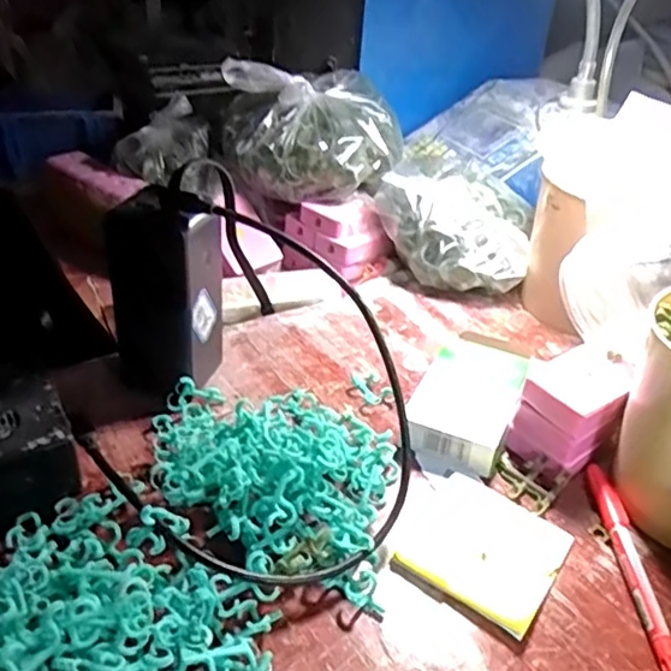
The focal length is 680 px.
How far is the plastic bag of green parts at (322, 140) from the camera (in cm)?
61.2
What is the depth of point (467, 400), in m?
0.434
